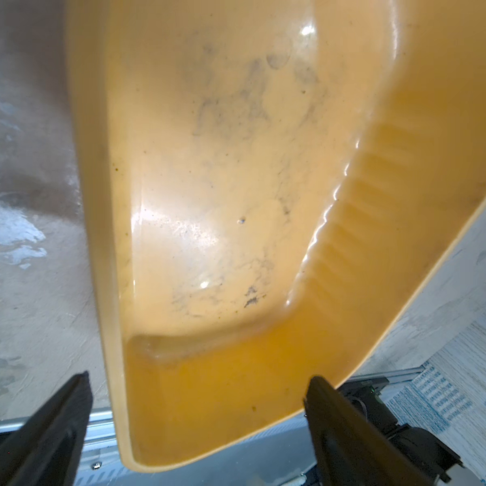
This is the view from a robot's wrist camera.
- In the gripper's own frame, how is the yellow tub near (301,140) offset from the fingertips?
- Right 0.050 metres; up 0.066 metres; forward 0.085 metres.
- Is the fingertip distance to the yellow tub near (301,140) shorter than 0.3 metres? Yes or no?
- Yes.
